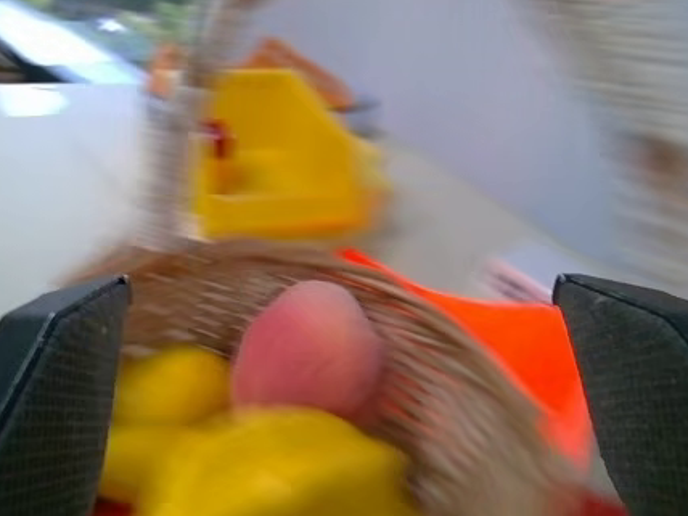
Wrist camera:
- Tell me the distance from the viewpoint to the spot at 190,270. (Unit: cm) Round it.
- 26 cm.
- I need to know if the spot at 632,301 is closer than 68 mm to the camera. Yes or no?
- No.
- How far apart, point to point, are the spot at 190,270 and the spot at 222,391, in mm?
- 54 mm.
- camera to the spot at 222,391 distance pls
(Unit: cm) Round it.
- 27 cm.
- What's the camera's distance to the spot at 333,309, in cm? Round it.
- 26 cm.
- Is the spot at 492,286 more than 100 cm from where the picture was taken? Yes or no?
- No.
